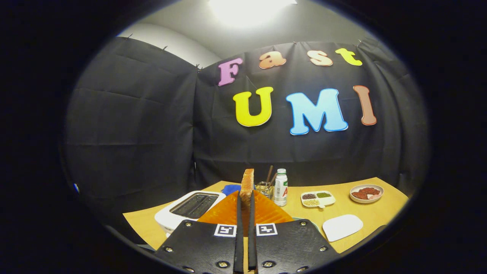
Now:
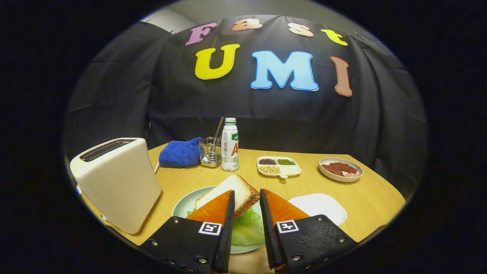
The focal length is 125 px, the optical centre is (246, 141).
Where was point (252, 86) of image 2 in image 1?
[291, 132]
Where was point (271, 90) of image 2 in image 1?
[308, 135]
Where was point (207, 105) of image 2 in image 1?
[254, 150]
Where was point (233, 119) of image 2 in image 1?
[284, 171]
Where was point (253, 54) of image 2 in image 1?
[287, 98]
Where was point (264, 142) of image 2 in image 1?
[306, 179]
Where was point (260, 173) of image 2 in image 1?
[304, 206]
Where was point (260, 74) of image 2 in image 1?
[297, 120]
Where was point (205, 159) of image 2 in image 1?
hidden
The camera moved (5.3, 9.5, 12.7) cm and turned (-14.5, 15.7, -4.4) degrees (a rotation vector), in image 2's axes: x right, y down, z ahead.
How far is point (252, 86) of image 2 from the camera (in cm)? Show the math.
Same point in image 1: (291, 132)
Lens distortion: too large to triangulate
Depth ≈ 58.3 cm
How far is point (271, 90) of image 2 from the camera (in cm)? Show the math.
Same point in image 1: (308, 135)
Lens distortion: too large to triangulate
Depth ≈ 56.6 cm
